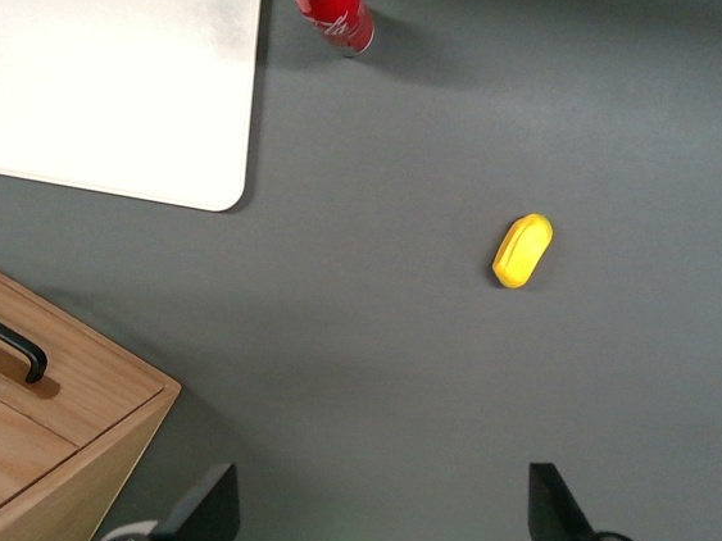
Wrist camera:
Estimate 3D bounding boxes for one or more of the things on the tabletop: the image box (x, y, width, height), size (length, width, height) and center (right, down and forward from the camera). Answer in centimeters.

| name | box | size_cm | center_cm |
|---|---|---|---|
| yellow plastic object | [492, 214, 61, 74] | [7.9, 3.9, 4.4] | [16.8, -2.3, 51.6] |

